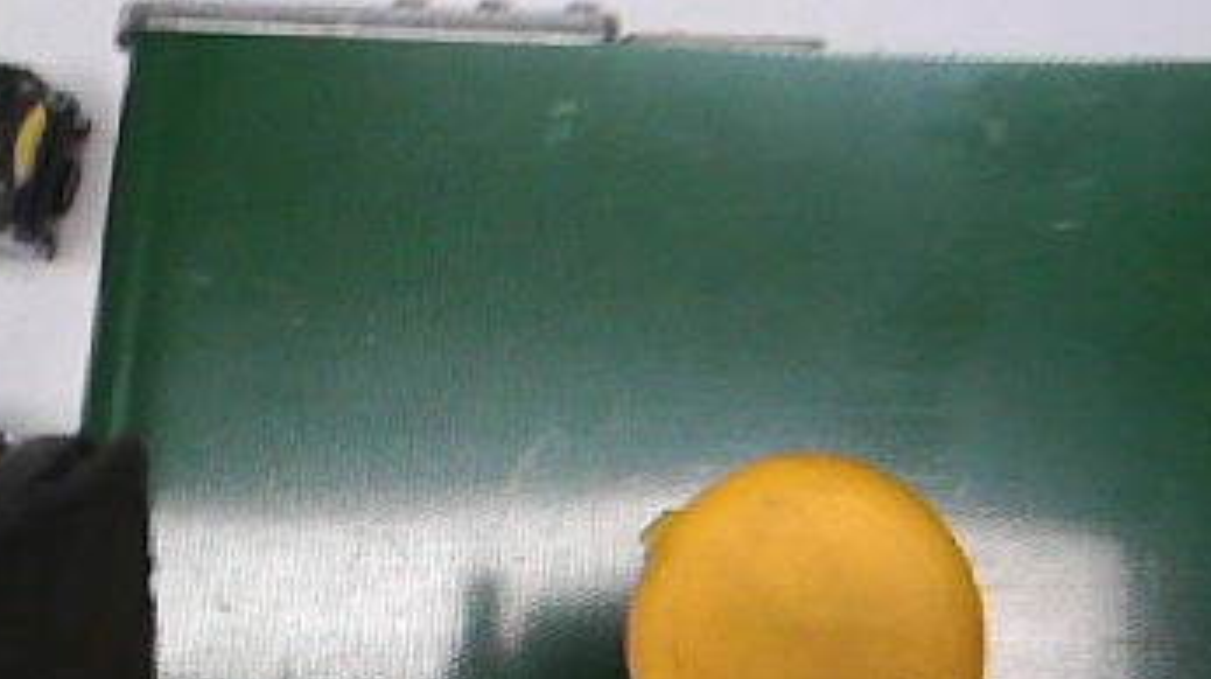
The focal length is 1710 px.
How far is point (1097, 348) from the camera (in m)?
0.260
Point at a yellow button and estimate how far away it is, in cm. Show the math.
Position in the image: (810, 607)
Endpoints: (628, 640), (981, 640)
Apparent size = 981 − 628 = 353 px
Actual size ≈ 3.2 cm
Distance from the camera = focal length × actual size ÷ apparent size = 1710 × 3.2 ÷ 353 = 15.5 cm
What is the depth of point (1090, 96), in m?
0.269
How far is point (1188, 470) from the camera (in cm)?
25.6
